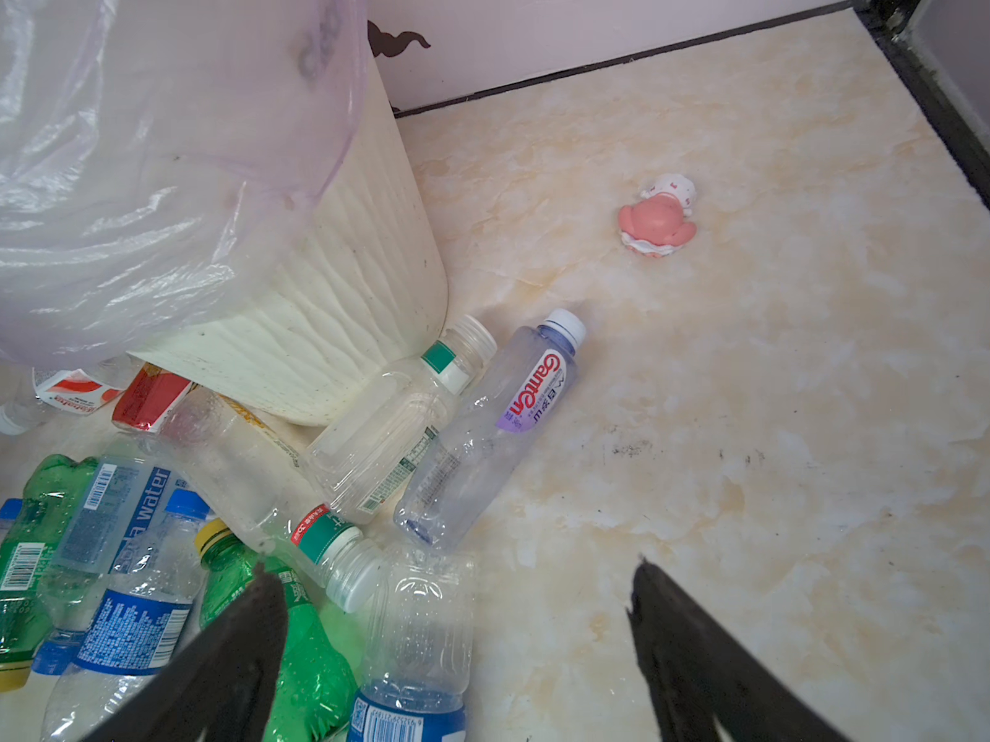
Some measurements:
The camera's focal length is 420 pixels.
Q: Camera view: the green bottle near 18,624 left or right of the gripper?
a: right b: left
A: b
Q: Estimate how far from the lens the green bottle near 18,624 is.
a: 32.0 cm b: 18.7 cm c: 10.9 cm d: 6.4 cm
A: a
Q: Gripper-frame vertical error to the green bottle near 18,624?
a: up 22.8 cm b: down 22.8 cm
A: b
